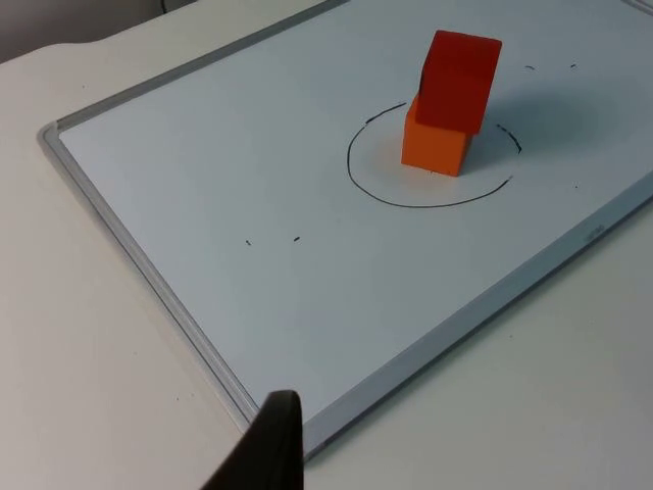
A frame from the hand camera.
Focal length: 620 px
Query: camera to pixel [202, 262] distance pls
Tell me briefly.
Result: Around 47.5 centimeters.
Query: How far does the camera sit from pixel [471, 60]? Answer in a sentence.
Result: The depth is 44.9 centimeters.
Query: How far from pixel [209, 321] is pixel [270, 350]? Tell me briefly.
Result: roughly 5.1 centimeters
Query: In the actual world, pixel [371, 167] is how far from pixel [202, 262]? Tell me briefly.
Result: Around 16.3 centimeters.
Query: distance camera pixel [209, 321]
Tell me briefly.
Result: About 44.3 centimeters.
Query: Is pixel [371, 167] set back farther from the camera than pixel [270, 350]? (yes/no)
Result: Yes
